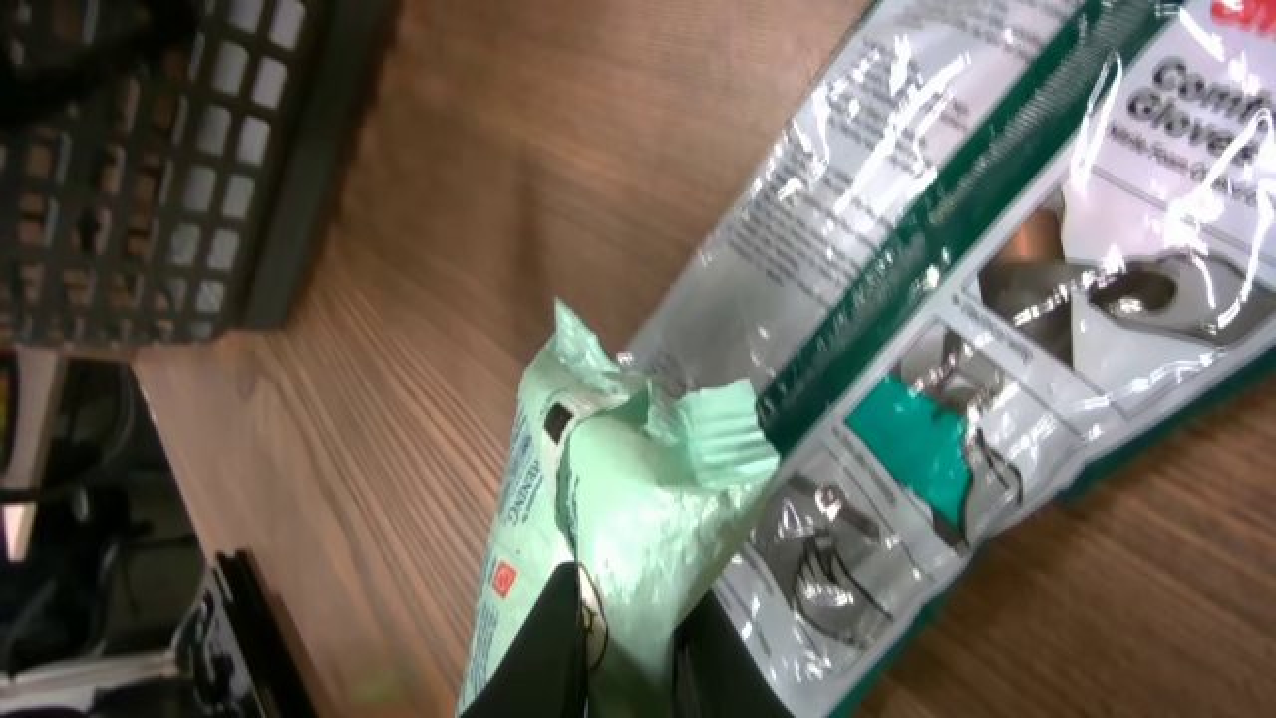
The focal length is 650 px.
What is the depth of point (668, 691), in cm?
8.2
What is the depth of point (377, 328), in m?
0.373
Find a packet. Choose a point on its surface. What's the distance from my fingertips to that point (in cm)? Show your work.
Where the fingertips would meet: at (630, 594), depth: about 9.5 cm
Packet: at (977, 282), depth: about 16.3 cm
Ahead = object depth - fingertip depth = 16.3 - 9.5 = 6.8 cm
Right of the fingertips: about 8.8 cm
Down from the fingertips: about -5.4 cm
Distance = sqrt(ahead^2 + right^2 + down^2) = sqrt(6.8^2 + 8.8^2 + (-5.4)^2) = 12.4 cm
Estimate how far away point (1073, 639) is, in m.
0.152
